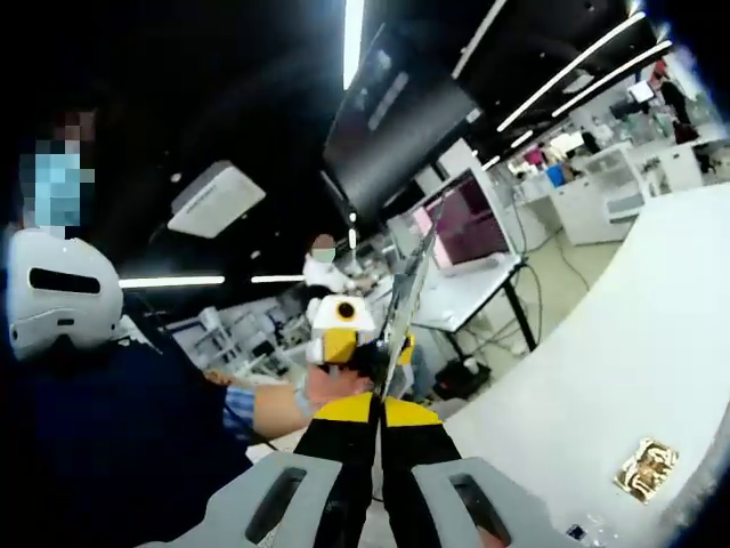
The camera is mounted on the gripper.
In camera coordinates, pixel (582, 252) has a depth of 200 centimeters.
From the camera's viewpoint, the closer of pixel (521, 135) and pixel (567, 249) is pixel (567, 249).
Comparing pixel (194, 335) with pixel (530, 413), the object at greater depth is pixel (194, 335).
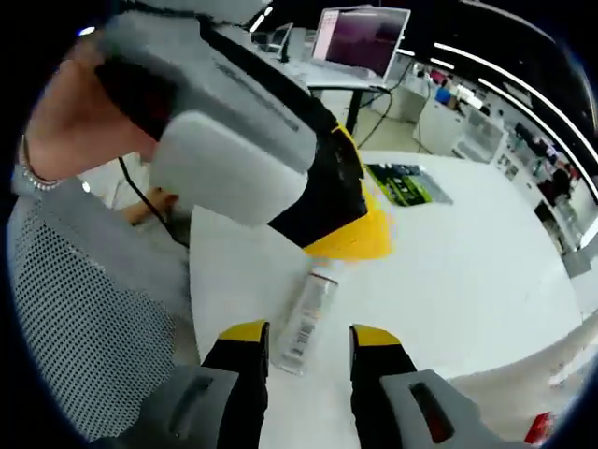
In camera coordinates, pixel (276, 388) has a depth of 12 centimeters.
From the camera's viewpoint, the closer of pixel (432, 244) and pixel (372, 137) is pixel (432, 244).
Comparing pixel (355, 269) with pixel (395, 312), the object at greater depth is pixel (355, 269).
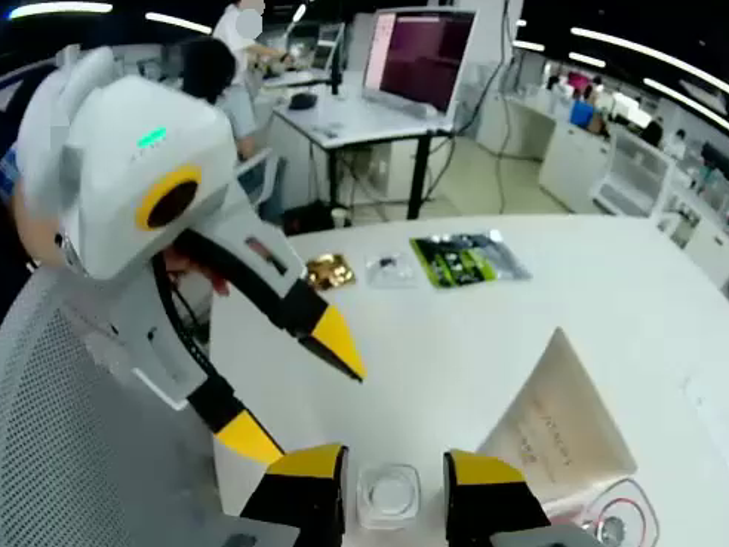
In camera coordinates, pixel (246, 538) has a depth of 4 centimeters.
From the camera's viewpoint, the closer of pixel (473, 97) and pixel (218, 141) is pixel (218, 141).
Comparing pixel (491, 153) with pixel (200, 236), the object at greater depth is pixel (491, 153).
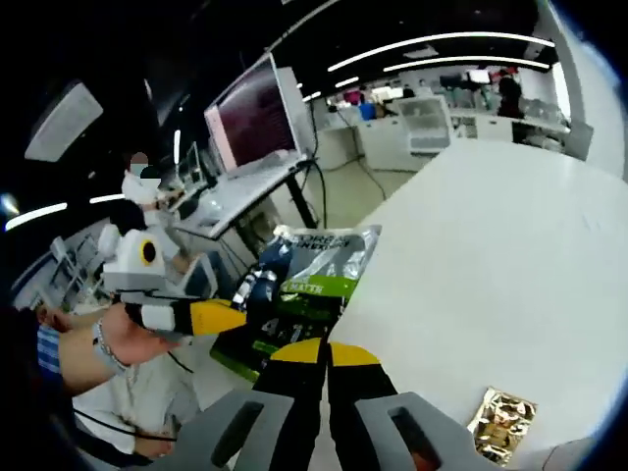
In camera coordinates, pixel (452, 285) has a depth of 21 centimeters.
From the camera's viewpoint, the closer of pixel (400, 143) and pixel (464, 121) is pixel (464, 121).
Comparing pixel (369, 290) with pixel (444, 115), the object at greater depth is pixel (444, 115).
